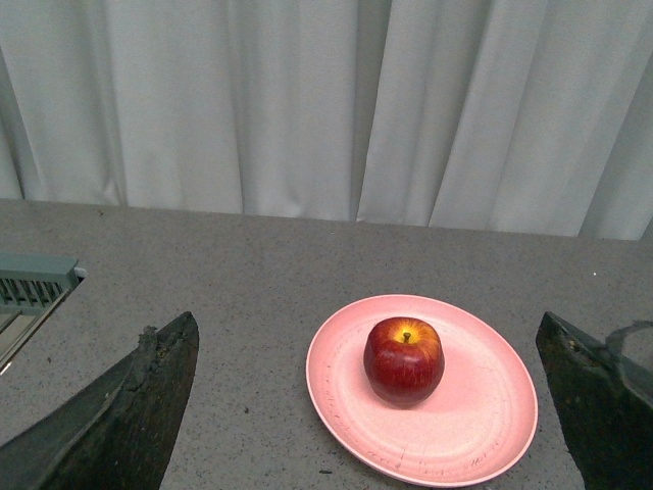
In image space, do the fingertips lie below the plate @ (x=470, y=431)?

no

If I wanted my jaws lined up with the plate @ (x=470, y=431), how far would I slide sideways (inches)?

4.9 right

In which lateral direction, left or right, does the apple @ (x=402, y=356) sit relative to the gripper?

right

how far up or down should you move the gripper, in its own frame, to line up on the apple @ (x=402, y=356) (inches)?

7.7 down

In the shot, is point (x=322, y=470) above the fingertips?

no

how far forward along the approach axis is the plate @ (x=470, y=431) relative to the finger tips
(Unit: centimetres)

16.4

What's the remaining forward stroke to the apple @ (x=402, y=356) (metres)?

0.187

